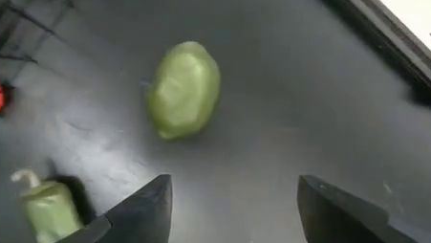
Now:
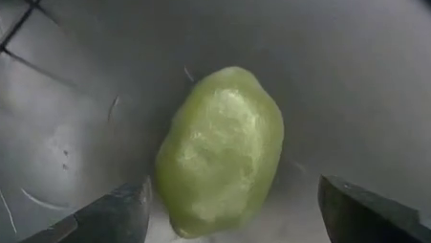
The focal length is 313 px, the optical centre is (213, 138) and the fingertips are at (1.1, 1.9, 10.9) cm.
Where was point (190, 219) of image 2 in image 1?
[166, 126]
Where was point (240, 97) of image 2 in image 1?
[193, 57]
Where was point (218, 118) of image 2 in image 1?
[179, 68]
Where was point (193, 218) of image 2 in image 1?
[167, 125]
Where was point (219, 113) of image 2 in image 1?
[180, 65]
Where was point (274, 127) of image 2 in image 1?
[213, 74]
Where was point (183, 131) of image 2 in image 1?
[161, 77]
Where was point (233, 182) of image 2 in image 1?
[189, 103]
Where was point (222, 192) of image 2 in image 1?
[183, 109]
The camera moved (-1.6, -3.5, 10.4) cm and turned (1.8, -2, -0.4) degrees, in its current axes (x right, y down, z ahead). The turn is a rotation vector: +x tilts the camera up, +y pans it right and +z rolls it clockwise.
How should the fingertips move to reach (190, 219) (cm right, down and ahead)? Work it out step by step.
In image 1: (166, 126)
Lens distortion: small
Without the rotation = (166, 126) rotated by (-1.8, 2, 0.4) degrees = (177, 136)
Parallax in y = 136 - 219 = -83 px
Pixels from centre = 136 - 138 = -2 px
Depth = (focal length · move down - pixels from centre · move ahead) / parallax = (313 · (-3.5) - (-2) · 10.4) / (-83) = (-1095.5 - (-20.8)) / (-83) = -1074.7 / (-83) = 12.9 cm
Right of the camera = (x - centre x) · depth / focal length = (190 - 213) · 12.9 / 313 = -0.9 cm
Down from the camera = (y - centre y) · depth / focal length = (219 - 138) · 12.9 / 313 = 3.3 cm
From the fingertips = (right, down, depth) - fingertips = (-0.9, 3.3, 12.9) - (1.1, 1.9, 10.9) = (-2.0, 1.4, 2.0) cm
Between the fingers? no
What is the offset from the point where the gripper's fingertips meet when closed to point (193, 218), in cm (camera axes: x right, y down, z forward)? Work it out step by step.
In image 1: (167, 125)
Lens distortion: small
Without the rotation = (167, 125) rotated by (-1.8, 2, 0.4) degrees = (178, 135)
Parallax in y = 135 - 218 = -83 px
Pixels from centre = 135 - 138 = -3 px
Depth = (focal length · move down - pixels from centre · move ahead) / parallax = (313 · (-3.5) - (-3) · 10.4) / (-83) = (-1095.5 - (-31.2)) / (-83) = -1064.3 / (-83) = 12.8 cm
Right of the camera = (x - centre x) · depth / focal length = (193 - 213) · 12.8 / 313 = -0.8 cm
Down from the camera = (y - centre y) · depth / focal length = (218 - 138) · 12.8 / 313 = 3.3 cm
From the fingertips = (right, down, depth) - fingertips = (-0.8, 3.3, 12.8) - (1.1, 1.9, 10.9) = (-1.9, 1.4, 1.9) cm
Between the fingers? no
